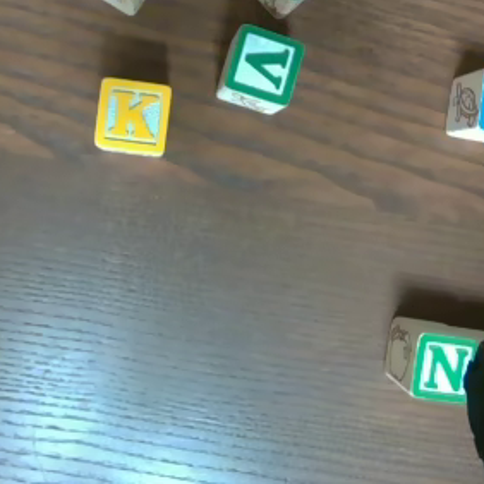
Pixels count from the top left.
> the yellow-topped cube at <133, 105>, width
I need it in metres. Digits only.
0.029
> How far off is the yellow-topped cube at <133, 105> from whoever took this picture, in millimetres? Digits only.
240
